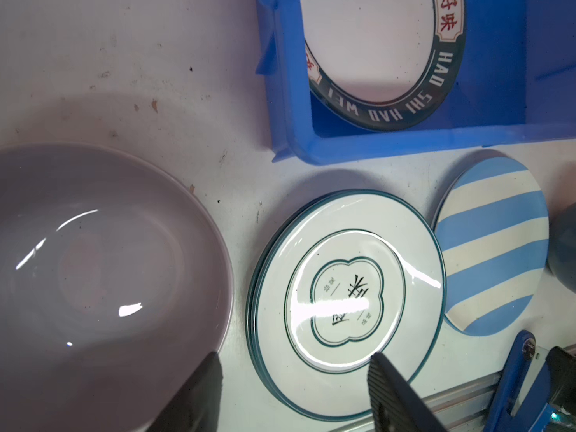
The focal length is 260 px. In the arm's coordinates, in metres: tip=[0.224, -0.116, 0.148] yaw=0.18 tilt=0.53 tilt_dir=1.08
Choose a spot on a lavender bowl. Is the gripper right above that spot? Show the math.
Lavender bowl: pixel (61, 274)
Where the gripper would land: (235, 272)
Gap right in the picture ~ -0.121 m
Gap up in the picture ~ 0.010 m
Picture right, in the arm's axes = (cos(yaw), sin(yaw)) = (cos(0.18), sin(0.18)) = (0.984, 0.179)
Picture up, in the arm's axes = (-sin(yaw), cos(yaw)) = (-0.179, 0.984)
Move = gap right * picture right + gap up * picture up = -0.121 * (0.984, 0.179) + 0.010 * (-0.179, 0.984) = (-0.121, -0.012) m
Goal = tip + move = (0.224, -0.116) + (-0.121, -0.012) = (0.103, -0.128) m
Distance to move = sqrt((-0.121)**2 + (-0.012)**2) = 0.122 m
Lined up (within 0.02 m)? 0.122 >= 0.02, so no
